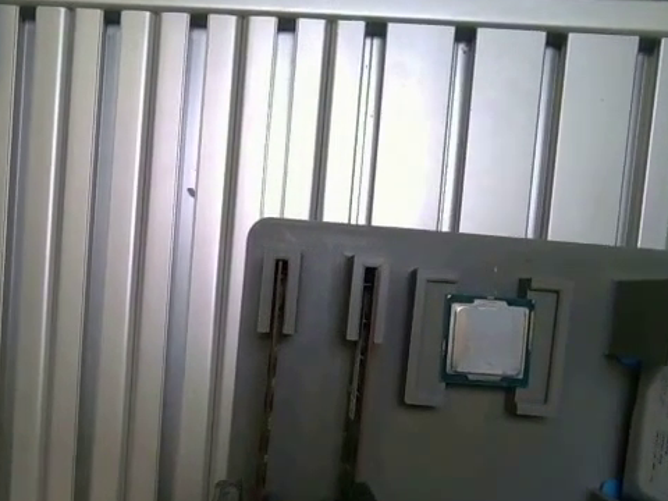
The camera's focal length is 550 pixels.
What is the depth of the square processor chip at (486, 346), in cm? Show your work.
Actual span ≈ 3.6 cm
Edges: (484, 384), (489, 298)
Span in pixels = √((489 - 484)² + (384 - 298)²) = 86 px
Depth = focal length × actual span / span in pixels = 550 × 3.6 / 86 = 23.0 cm
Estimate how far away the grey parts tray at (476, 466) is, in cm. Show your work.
Actual span ≈ 17.1 cm
Edges: (235, 398), (625, 430)
Span in pixels = √((625 - 235)² + (430 - 398)²) = 391 px
Depth = focal length × actual span / span in pixels = 550 × 17.1 / 391 = 24.1 cm
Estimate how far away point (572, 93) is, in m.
0.238
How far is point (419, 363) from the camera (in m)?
0.232
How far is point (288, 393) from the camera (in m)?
0.245
